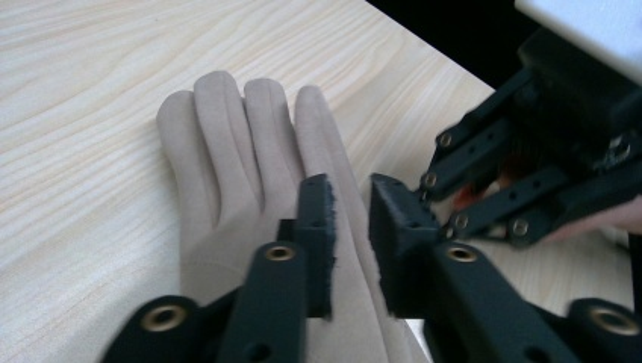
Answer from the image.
Does pixel <121, 40> or pixel <560, 32> sit farther from the camera?
A: pixel <121, 40>
B: pixel <560, 32>
A: pixel <121, 40>
how far away is pixel <108, 32> from pixel <34, 263>
A: 16.1 centimeters
B: 7.5 centimeters
A: 16.1 centimeters
Pixel <108, 32> is less than 10 centimeters from camera, true?
A: No
B: Yes
A: No
Could you estimate how far pixel <59, 138> is from the camera?
A: 16.8 centimeters
B: 31.1 centimeters
C: 4.9 centimeters
D: 9.1 centimeters
A: 16.8 centimeters
Camera distance of pixel <34, 263>?
A: 13.5 centimeters
B: 21.1 centimeters
A: 13.5 centimeters
i need the depth for pixel <102, 253>
A: 14.5 centimeters
B: 29.8 centimeters
A: 14.5 centimeters
